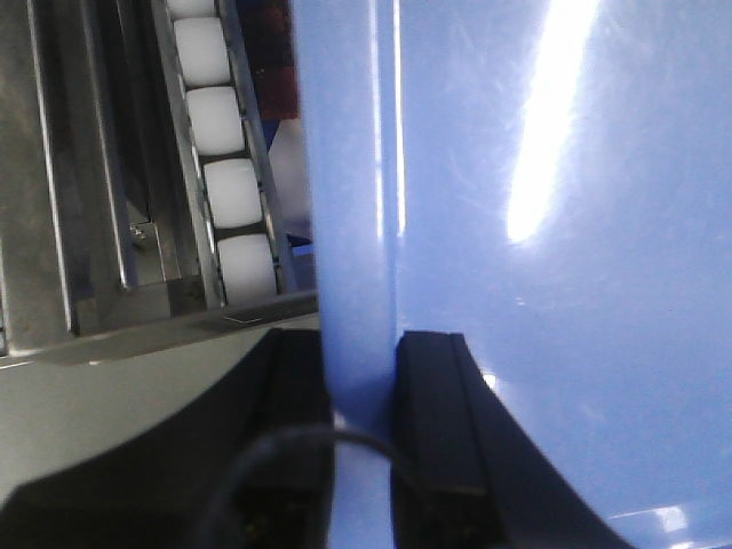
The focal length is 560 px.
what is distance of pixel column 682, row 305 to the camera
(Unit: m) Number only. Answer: 0.17
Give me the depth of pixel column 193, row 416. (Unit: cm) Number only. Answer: 8
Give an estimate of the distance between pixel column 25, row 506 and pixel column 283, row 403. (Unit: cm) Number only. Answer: 4
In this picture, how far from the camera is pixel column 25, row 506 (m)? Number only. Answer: 0.06
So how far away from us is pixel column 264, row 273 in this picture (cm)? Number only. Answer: 26
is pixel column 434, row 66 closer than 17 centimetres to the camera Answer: Yes.
